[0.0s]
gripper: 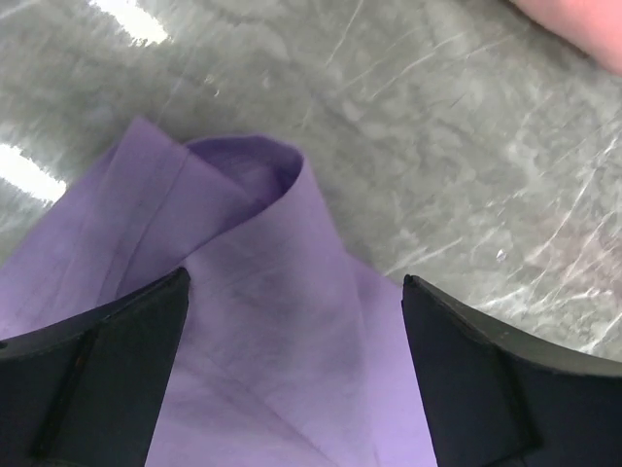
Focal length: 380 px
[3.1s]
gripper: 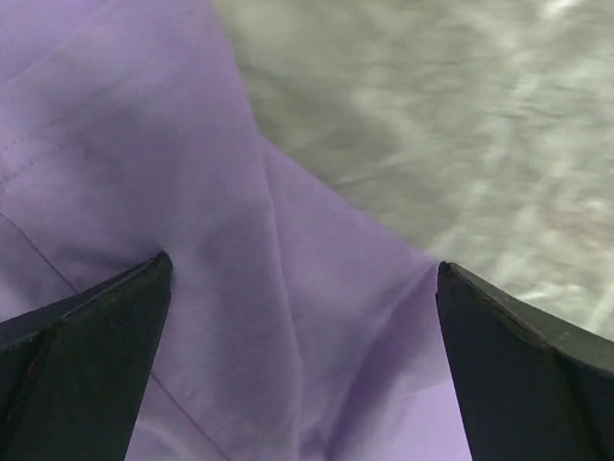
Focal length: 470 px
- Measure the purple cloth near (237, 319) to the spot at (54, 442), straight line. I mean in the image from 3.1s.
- 8.0 centimetres
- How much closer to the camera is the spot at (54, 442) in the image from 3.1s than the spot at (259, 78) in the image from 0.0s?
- 4.8 centimetres
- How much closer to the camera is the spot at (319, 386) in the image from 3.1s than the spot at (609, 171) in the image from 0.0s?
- 3.1 centimetres
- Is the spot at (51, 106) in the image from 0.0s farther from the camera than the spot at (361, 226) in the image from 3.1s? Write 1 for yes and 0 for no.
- 0
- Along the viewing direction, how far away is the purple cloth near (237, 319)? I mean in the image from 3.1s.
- 16.6 centimetres
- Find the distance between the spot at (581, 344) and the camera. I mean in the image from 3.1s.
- 8.2 centimetres
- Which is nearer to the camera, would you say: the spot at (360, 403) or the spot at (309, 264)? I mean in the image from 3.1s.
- The spot at (309, 264)
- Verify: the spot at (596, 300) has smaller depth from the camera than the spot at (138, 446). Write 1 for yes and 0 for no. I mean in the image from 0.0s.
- 0
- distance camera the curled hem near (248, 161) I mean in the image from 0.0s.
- 15.1 centimetres
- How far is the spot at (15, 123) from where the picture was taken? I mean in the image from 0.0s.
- 11.8 centimetres
